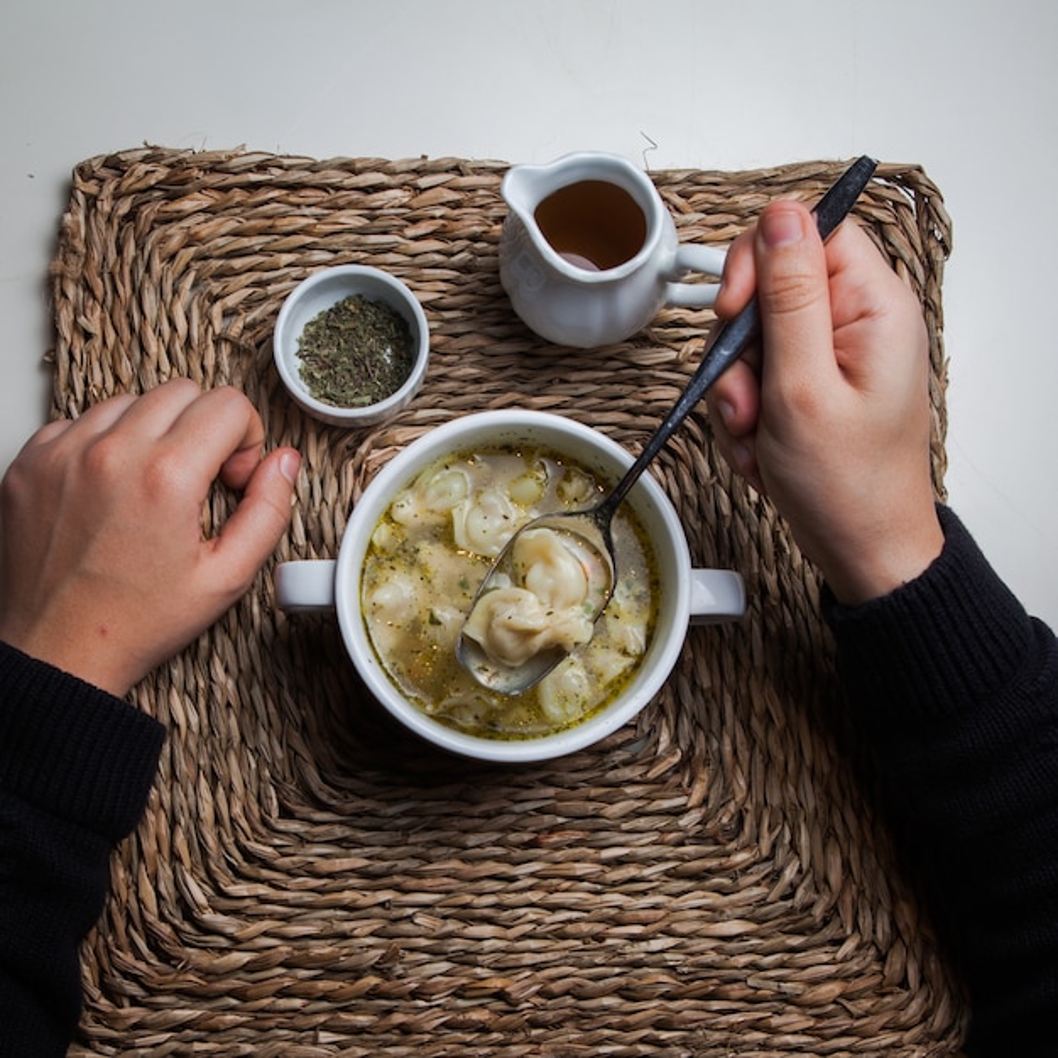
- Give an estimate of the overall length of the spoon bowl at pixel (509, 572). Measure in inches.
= 2.7
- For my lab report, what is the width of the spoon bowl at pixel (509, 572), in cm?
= 3.7
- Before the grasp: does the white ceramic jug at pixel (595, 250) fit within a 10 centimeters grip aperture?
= yes
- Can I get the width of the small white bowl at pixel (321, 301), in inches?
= 2.1
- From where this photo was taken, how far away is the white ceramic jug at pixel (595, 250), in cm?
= 55.4
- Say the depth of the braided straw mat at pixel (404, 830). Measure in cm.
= 54.0
